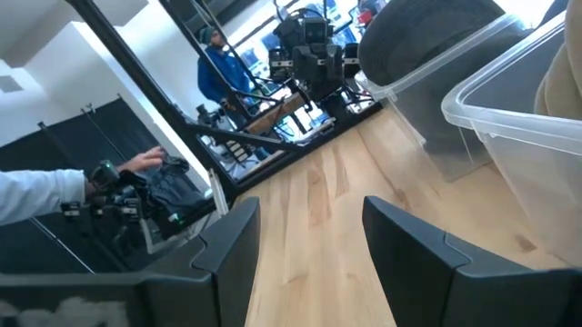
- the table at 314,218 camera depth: 50.2cm.
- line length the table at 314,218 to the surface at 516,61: 35.7cm.
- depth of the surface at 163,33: 338.2cm.
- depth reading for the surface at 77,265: 259.7cm.
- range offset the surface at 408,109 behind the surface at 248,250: 25.8cm.
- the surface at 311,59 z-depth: 52.3cm.
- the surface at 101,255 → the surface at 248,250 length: 328.4cm.
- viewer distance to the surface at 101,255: 274.1cm.
